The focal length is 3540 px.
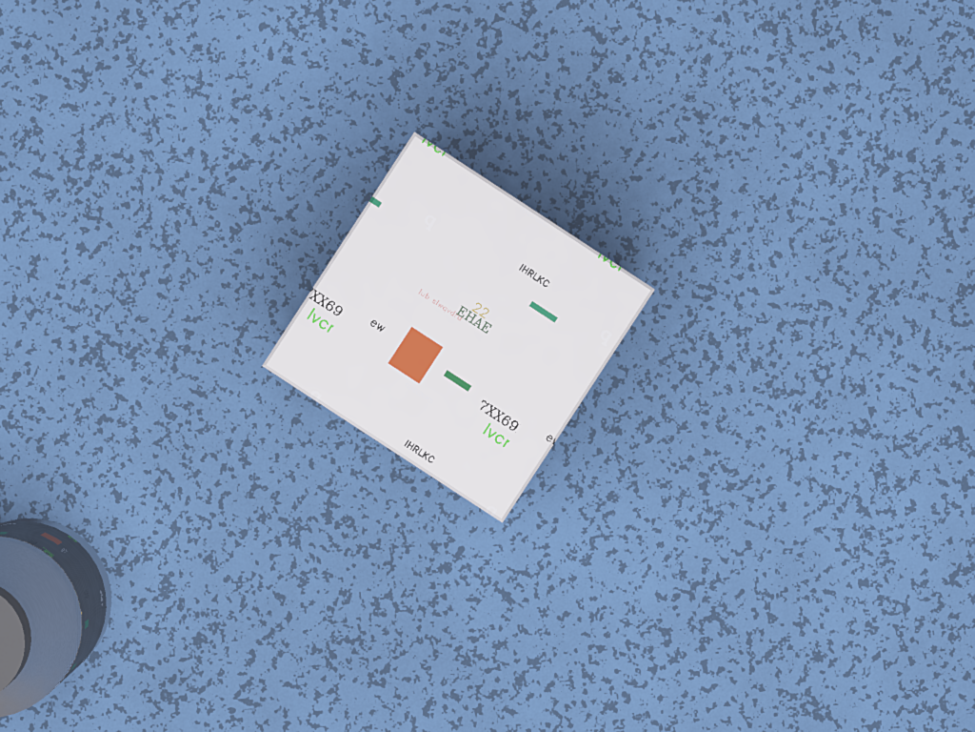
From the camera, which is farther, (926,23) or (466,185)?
(926,23)

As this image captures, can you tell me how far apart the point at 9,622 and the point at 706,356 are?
233mm

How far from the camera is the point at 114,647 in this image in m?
1.02

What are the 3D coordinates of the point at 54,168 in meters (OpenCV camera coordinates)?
(-0.124, -0.057, 1.018)

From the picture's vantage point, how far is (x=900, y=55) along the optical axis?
3.338 ft

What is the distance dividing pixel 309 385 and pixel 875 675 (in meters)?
0.22

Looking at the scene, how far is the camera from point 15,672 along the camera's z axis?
35.15 inches

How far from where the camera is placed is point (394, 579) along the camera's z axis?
3.347 ft

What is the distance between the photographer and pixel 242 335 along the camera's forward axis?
1.02 m

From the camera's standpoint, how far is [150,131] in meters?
1.02

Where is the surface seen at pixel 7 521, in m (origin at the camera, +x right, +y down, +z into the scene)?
(-0.138, 0.045, 1.016)

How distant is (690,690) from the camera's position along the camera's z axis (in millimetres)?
1021

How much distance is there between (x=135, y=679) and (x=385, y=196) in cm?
19.7

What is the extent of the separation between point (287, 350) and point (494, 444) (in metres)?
0.06

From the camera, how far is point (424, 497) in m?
1.02

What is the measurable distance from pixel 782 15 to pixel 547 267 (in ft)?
0.52

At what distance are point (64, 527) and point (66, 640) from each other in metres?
0.09

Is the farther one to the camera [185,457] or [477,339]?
[185,457]

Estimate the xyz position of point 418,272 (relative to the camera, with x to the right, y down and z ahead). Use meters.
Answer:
(-0.017, -0.024, 0.896)

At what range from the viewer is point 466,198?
89.6 cm
